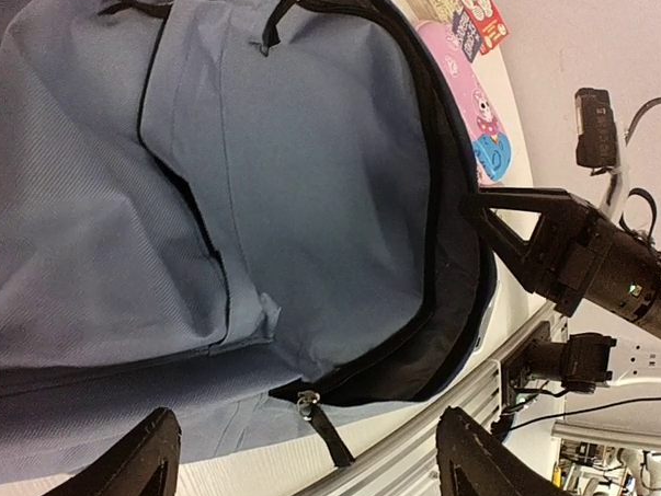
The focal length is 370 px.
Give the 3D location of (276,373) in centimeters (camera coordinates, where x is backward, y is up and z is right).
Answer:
(-17.9, -6.3, -2.6)

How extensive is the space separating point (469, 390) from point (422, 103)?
345 mm

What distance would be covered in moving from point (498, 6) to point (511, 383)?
0.707 m

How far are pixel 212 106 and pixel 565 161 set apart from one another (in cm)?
63.4

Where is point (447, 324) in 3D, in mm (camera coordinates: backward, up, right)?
(-262, -56, 86)

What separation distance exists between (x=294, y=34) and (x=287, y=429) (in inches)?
11.18

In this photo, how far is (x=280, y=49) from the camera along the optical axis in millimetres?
263

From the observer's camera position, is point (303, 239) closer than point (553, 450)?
Yes

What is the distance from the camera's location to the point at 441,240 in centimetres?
29.4

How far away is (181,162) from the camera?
0.200 metres

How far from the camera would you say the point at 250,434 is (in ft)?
0.612

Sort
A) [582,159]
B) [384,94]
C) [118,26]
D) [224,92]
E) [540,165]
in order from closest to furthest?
1. [118,26]
2. [582,159]
3. [224,92]
4. [384,94]
5. [540,165]

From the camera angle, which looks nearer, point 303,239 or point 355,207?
point 303,239

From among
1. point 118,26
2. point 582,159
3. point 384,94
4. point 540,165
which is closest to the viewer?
point 118,26

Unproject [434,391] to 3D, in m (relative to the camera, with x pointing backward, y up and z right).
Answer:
(-0.215, -0.089, 0.065)

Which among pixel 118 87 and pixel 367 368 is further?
pixel 367 368

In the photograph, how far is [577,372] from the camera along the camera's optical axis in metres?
0.437

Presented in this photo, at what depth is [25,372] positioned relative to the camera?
116mm

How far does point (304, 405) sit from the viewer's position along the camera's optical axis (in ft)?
0.588

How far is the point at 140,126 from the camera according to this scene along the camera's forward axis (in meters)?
0.171

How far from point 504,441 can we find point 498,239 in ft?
1.417

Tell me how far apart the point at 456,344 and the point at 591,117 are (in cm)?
17.8

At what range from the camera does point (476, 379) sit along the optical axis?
17.25 inches
